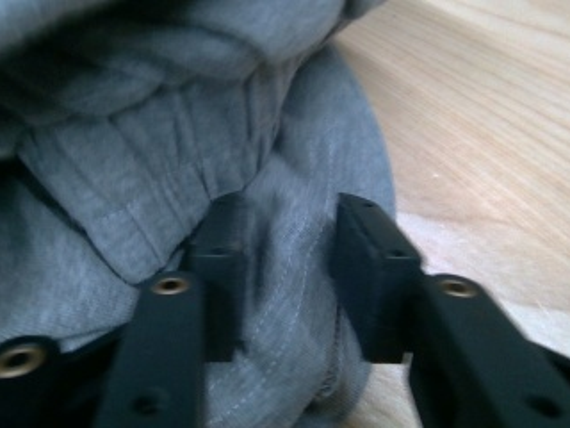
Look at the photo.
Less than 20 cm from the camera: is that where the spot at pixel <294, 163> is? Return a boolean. true
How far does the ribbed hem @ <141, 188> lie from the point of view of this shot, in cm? That's 9.6 cm.
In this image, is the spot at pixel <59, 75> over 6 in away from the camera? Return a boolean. false
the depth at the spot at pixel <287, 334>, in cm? Roughly 8.5 cm.
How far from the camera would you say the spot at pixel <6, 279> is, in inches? Its depth is about 3.5 in.
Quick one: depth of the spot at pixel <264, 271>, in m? 0.091 m.
